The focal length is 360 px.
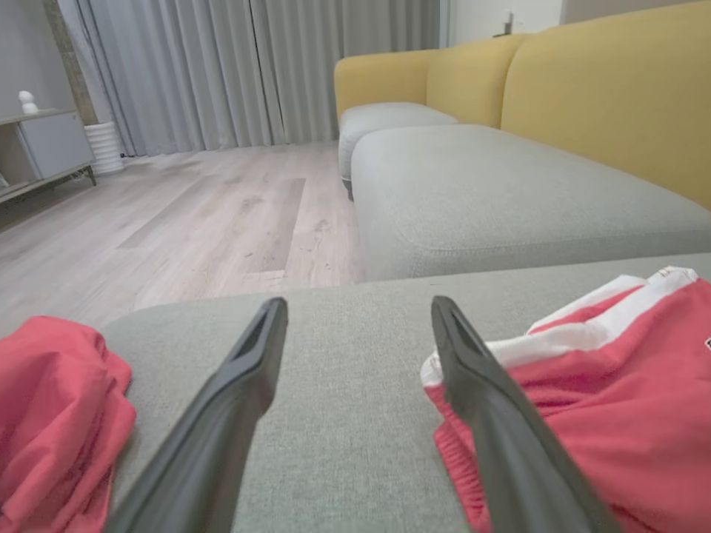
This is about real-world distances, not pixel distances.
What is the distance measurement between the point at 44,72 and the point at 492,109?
118.96 inches

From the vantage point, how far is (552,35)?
1.151m

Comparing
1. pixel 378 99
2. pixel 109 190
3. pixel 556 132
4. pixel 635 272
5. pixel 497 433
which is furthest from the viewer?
pixel 378 99

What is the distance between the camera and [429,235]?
1.831 feet

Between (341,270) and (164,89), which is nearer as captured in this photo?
(341,270)

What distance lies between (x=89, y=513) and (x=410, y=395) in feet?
0.615

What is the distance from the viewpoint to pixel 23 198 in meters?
2.324

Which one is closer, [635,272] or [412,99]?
[635,272]

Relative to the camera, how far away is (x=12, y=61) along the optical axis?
224.0cm

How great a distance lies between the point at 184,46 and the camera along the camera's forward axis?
10.167ft

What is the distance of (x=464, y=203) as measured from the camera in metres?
0.609

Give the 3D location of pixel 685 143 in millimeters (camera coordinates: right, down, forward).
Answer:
(634, -238, 672)

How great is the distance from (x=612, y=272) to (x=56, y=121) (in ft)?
9.409

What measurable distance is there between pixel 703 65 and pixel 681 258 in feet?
1.705

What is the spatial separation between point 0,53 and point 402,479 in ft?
10.823

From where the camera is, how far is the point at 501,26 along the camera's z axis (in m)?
2.038

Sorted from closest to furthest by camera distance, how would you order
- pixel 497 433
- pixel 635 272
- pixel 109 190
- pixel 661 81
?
pixel 497 433 → pixel 635 272 → pixel 661 81 → pixel 109 190

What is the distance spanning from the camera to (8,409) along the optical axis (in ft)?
0.603

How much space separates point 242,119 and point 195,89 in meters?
0.455

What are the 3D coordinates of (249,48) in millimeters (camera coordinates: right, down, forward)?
(-903, -1871, 3145)

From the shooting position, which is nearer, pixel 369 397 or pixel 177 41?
pixel 369 397

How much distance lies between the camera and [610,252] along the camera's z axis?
20.60 inches

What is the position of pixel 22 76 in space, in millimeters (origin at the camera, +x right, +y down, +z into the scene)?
(-2171, -1244, 2312)
